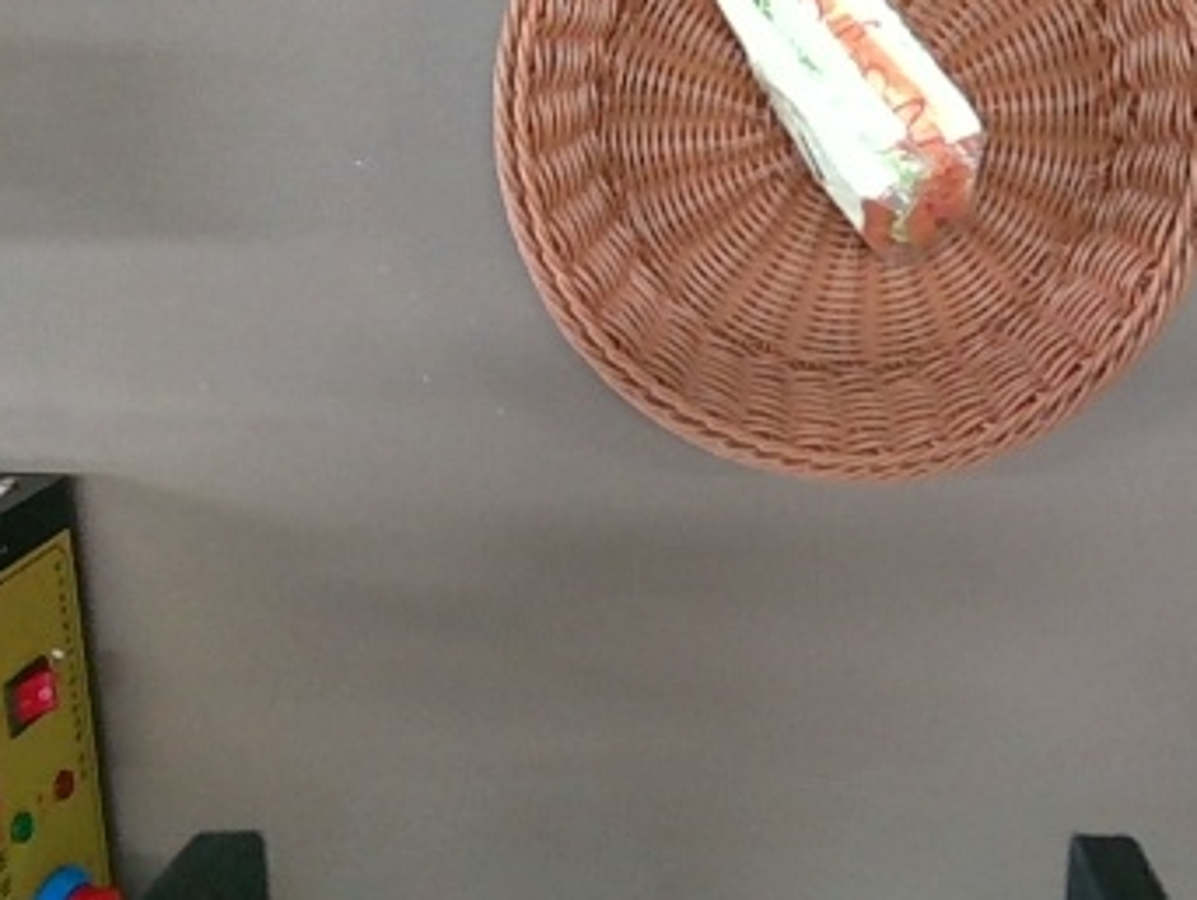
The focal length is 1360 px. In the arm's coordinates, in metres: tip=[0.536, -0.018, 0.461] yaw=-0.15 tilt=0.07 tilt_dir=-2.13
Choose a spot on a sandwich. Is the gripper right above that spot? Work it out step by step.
Sandwich: at (841, 71)
Where the gripper would land: (774, 305)
Offset right in the image ≈ 0.028 m
Offset up in the image ≈ 0.098 m
Image right, in the arm's axes = (cos(yaw), sin(yaw)) = (cos(-0.15), sin(-0.15)) = (0.989, -0.149)
Image up, in the arm's axes = (-sin(yaw), cos(yaw)) = (0.149, 0.989)
Move = offset right · image right + offset up · image up = 0.028 · (0.989, -0.149) + 0.098 · (0.149, 0.989) = (0.042, 0.093) m
Goal = tip + move = (0.536, -0.018) + (0.042, 0.093) = (0.578, 0.075) m
Distance to move = √(0.042² + 0.093²) = 0.102 m
Lined up (within 0.02 m)? 0.102 ≥ 0.02, so no
